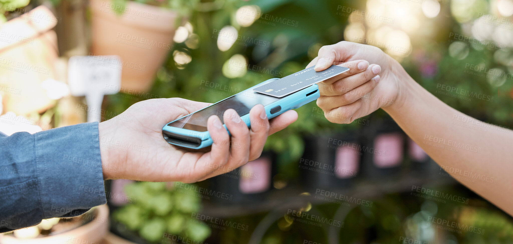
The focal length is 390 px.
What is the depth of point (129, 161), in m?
0.374
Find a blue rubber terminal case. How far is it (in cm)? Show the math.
Location: (270, 110)
Opposite edges: (166, 140), (317, 90)
Size in pixels = sqrt((317 - 166)^2 + (140 - 90)^2) = 159 px
True size: about 15.5 cm
Distance from the camera = focal length * true size / size in pixels = 390 * 15.5 / 159 = 38.0 cm
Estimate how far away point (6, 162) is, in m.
0.339
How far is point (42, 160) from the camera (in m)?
0.344
